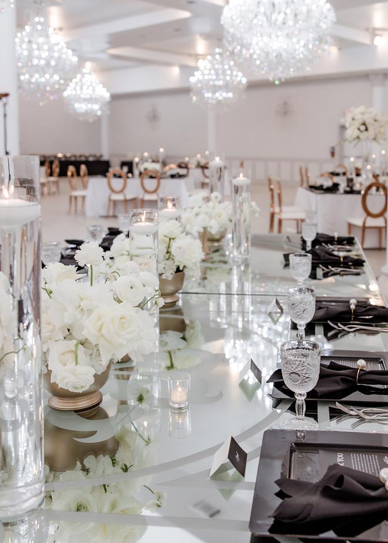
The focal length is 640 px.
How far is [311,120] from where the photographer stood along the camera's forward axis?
56.1 feet

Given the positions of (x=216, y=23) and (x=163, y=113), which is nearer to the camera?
(x=216, y=23)

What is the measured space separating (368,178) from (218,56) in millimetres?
4547

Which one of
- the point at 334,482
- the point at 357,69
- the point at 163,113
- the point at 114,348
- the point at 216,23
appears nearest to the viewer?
the point at 334,482

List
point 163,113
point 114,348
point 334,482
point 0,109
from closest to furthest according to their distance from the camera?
point 334,482
point 114,348
point 0,109
point 163,113

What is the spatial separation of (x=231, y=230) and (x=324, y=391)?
2586mm

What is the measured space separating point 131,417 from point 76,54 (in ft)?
45.4

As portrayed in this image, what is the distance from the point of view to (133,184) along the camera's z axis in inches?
464

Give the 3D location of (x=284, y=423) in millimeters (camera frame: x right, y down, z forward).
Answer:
(192, 322, 1356)

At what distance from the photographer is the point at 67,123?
851 inches

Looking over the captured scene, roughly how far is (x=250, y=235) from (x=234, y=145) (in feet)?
52.8

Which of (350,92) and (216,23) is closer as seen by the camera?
(216,23)

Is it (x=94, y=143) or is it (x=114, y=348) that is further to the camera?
(x=94, y=143)

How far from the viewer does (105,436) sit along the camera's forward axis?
1.31 metres

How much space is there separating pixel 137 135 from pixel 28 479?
20.9m

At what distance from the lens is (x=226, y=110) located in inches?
528

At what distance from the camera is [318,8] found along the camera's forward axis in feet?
21.1

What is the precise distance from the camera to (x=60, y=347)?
1321mm

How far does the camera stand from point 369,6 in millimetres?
10641

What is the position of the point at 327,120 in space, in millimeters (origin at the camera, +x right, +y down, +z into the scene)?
(3510, -3957, 16812)

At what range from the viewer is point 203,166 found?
13.9 meters

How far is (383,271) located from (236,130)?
1484 centimetres

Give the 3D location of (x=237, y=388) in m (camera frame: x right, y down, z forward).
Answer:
(0.11, 0.29, 1.57)
